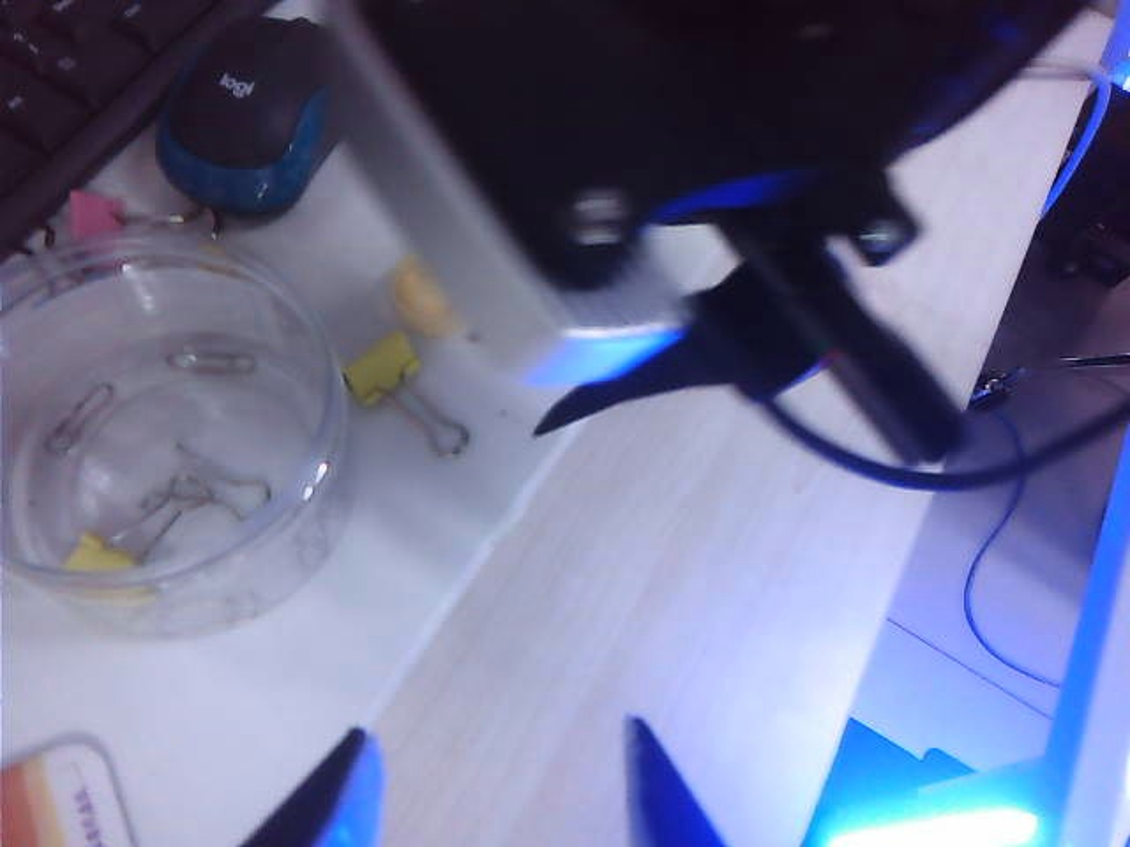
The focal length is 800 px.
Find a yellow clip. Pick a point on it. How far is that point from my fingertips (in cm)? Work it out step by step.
Where the fingertips would meet: pixel (501, 746), depth: about 9.5 cm
Yellow clip: pixel (375, 374), depth: about 28.0 cm
Forward = object depth - fingertip depth = 28.0 - 9.5 = 18.5 cm
Right of the fingertips: about -6.2 cm
Down from the fingertips: about -5.6 cm
Distance = sqrt(forward^2 + right^2 + down^2) = sqrt(18.5^2 + (-6.2)^2 + (-5.6)^2) = 20.3 cm
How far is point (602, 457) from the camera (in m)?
0.355
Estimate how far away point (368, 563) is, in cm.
26.2
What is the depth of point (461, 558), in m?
0.268
